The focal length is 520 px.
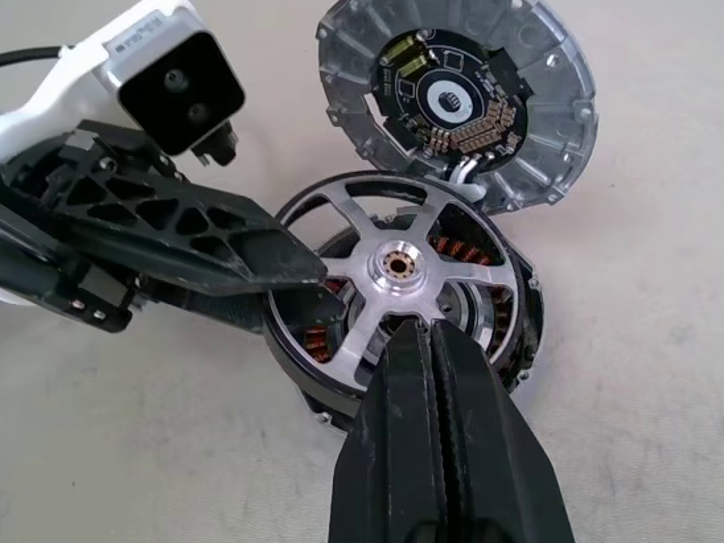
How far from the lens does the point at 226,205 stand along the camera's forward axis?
0.151 metres

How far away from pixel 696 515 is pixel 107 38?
232mm

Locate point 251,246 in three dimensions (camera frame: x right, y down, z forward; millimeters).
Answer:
(-32, -7, 150)

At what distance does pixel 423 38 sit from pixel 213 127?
3.73 inches

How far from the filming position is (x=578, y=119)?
0.133 m

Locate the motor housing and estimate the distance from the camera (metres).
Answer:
(481,291), 0.165 metres

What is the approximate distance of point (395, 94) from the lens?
6.56 inches

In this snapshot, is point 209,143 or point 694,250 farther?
point 209,143

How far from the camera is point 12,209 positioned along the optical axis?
0.466 ft

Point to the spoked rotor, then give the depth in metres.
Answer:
[397, 267], 0.143 metres

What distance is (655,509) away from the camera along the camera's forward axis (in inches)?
5.81

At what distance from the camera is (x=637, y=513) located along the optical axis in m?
0.148

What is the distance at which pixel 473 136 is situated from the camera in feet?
0.538

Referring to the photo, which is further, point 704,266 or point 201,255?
point 704,266

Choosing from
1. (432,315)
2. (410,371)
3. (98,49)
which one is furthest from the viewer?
(98,49)

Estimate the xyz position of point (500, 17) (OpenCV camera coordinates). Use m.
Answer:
(0.034, -0.062, 0.124)

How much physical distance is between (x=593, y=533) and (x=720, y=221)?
125mm

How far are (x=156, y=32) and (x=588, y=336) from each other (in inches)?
7.14

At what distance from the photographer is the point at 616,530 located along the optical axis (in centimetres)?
14.7
